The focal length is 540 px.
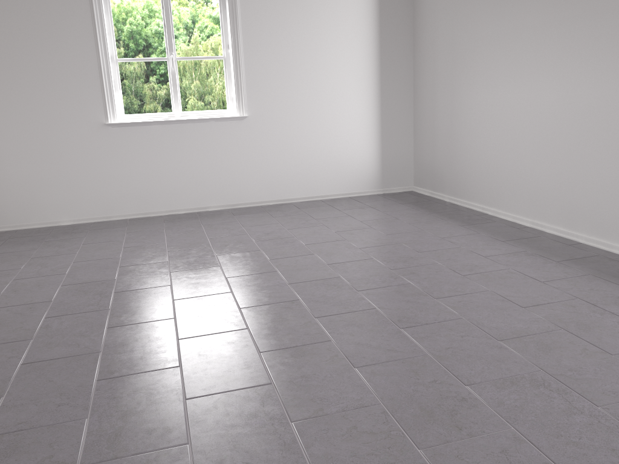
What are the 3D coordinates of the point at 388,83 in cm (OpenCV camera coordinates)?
(78, -147, 530)

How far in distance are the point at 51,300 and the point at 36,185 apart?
218cm

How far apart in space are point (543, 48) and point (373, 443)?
3071 mm

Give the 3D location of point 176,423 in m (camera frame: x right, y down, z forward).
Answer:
(-0.41, 0.60, 1.67)

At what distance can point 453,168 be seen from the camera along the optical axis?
15.8 ft

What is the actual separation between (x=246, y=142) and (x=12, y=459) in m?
3.82

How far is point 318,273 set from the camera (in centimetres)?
305

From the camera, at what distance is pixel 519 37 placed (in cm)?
379

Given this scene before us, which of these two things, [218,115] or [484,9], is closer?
[484,9]

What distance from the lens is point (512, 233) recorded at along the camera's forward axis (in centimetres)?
372

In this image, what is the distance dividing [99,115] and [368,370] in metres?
3.70

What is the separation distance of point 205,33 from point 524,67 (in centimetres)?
281

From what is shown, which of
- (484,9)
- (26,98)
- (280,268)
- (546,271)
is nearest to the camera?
(546,271)

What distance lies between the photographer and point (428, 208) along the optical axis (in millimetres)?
4705

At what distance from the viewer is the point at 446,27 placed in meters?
4.68

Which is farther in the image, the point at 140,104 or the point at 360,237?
the point at 140,104

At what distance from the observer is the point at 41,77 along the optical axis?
4.45m

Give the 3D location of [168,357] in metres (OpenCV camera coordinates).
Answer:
(-0.55, 0.50, 2.11)

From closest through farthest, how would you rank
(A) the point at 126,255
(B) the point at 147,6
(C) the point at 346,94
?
(A) the point at 126,255
(B) the point at 147,6
(C) the point at 346,94

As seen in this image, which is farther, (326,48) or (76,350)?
(326,48)

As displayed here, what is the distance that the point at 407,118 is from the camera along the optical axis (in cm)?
544

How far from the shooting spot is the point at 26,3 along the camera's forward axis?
4316 millimetres

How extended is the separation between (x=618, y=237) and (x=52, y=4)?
177 inches
